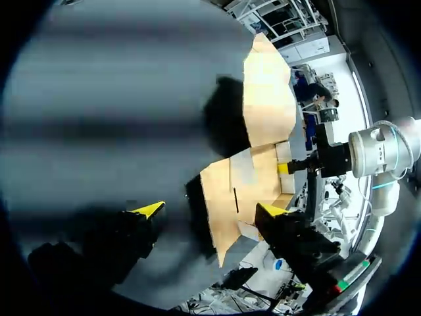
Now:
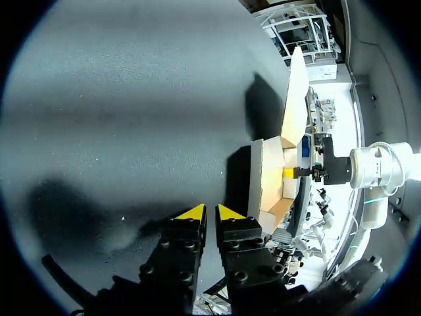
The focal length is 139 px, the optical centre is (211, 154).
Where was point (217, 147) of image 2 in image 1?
[177, 174]
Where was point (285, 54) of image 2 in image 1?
[274, 36]
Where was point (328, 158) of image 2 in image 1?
[323, 149]
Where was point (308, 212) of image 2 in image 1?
[326, 192]
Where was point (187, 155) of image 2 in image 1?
[147, 190]
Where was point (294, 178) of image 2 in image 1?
[289, 173]
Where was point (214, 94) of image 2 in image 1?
[164, 125]
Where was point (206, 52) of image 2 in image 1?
[150, 83]
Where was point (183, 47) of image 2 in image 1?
[124, 90]
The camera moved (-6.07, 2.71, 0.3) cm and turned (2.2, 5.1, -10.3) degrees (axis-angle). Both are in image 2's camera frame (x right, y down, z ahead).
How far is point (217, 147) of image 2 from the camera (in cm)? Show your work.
In image 1: (177, 174)
Lens distortion: small
Without the rotation = (177, 174) rotated by (-2.2, -5.1, 10.3) degrees = (160, 172)
Disparity in x = 160 - 217 = -57 px
Pixels from centre = 160 - 211 = -51 px
Depth = (focal length × move right - pixels from centre × move ahead) / disparity = (139 × (-6.07) - (-51) × 0.3) / (-57) = (-843.73 - (-15.3)) / (-57) = -828.43 / (-57) = 14.5 cm
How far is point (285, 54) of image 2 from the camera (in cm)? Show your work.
In image 1: (274, 36)
Lens distortion: too large to triangulate
Estimated depth ≈ 242.3 cm
